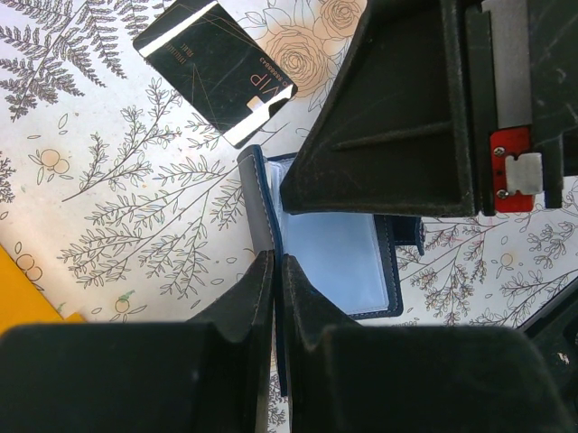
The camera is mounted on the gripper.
pixel [475, 290] behind pixel [92, 390] (depth) ... 21cm.
pixel [148, 419] distance to camera ... 3cm.
more distant of pixel [315, 186] / pixel [226, 77] ... Pixel [226, 77].
pixel [158, 296] depth from viewpoint ... 21cm.
pixel [228, 85] distance from viewpoint ... 21cm.
